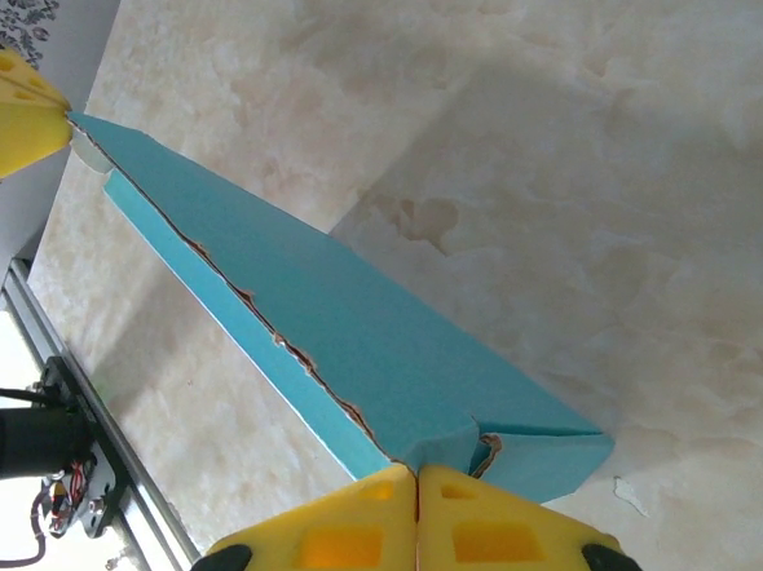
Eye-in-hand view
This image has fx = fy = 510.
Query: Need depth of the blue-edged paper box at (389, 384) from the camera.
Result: 11.5 cm.
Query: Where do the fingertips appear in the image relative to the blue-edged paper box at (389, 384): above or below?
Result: Below.
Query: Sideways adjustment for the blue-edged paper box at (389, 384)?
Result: Left by 0.6 cm.
